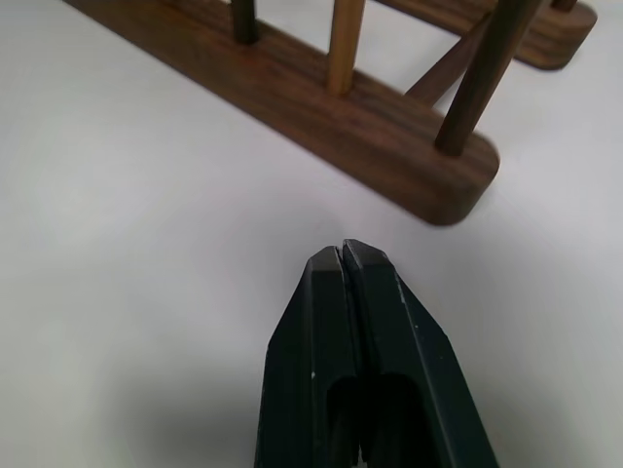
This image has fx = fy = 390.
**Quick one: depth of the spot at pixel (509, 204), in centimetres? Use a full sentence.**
The spot at pixel (509, 204) appears at a camera distance of 12.4 centimetres.

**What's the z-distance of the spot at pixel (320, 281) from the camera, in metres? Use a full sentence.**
From the lens, the spot at pixel (320, 281) is about 0.073 metres away.

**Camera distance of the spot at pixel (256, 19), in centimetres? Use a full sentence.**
The range from the camera to the spot at pixel (256, 19) is 13.7 centimetres.

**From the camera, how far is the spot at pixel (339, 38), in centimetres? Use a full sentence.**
The distance from the camera to the spot at pixel (339, 38) is 11.1 centimetres.

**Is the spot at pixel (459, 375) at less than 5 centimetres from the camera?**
no

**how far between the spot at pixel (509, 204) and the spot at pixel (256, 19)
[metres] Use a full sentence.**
Measured in 3D, the distance from the spot at pixel (509, 204) to the spot at pixel (256, 19) is 0.109 metres.

